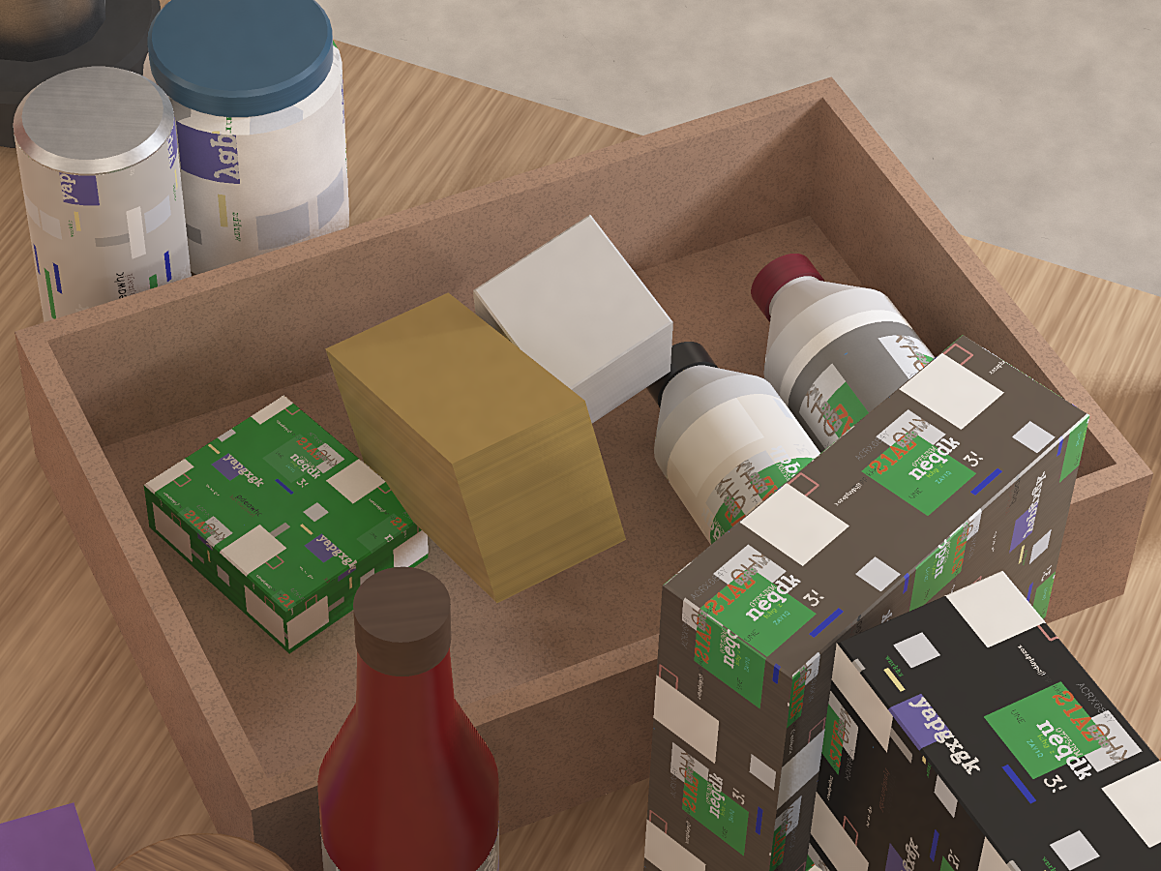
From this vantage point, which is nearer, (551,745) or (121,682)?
(551,745)

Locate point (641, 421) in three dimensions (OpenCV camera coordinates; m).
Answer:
(0.026, -0.006, 1.278)

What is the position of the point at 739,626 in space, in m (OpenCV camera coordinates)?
(0.051, 0.061, 0.953)

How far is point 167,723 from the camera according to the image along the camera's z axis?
1162 mm

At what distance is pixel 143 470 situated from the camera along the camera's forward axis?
1.253 metres

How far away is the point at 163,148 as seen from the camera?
1223 mm

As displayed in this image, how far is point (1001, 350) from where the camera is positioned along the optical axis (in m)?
1.232

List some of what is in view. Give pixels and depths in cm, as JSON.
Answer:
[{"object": "can", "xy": [101, 188], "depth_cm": 121.4}, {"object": "bottle", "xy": [407, 744], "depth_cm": 94.2}]

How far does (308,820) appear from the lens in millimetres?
1071

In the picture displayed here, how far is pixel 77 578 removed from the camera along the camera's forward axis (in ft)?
3.992

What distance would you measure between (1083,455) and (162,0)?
0.538 metres

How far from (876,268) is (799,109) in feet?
0.256

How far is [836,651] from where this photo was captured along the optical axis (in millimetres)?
946

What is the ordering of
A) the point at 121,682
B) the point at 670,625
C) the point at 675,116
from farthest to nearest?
the point at 675,116
the point at 121,682
the point at 670,625

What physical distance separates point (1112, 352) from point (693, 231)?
0.194 meters

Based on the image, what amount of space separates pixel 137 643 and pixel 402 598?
0.279 meters

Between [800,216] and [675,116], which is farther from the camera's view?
[675,116]

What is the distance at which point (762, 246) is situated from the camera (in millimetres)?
1353
